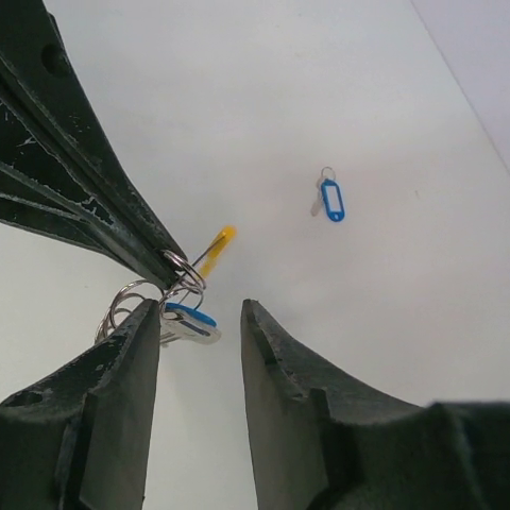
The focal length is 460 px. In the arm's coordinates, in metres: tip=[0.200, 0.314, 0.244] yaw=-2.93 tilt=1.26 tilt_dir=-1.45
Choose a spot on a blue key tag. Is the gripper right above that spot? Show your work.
Blue key tag: at (186, 324)
Going straight down, the gripper lands at: (182, 321)
Gap right in the image ≈ 0.002 m
Gap up in the image ≈ 0.000 m
Image right, in the arm's axes = (cos(yaw), sin(yaw)) = (cos(-2.93), sin(-2.93)) = (-0.978, -0.210)
Image up, in the arm's axes = (-sin(yaw), cos(yaw)) = (0.210, -0.978)
Move = gap right × image right + gap up × image up = 0.002 × (-0.978, -0.210) + 0.000 × (0.210, -0.978) = (-0.002, 0.000) m
Target = tip + move = (0.200, 0.314) + (-0.002, 0.000) = (0.198, 0.314) m
Length of the move = √((-0.002)² + 0.000²) = 0.002 m
Lined up (within 0.02 m)? 0.002 < 0.02, so yes
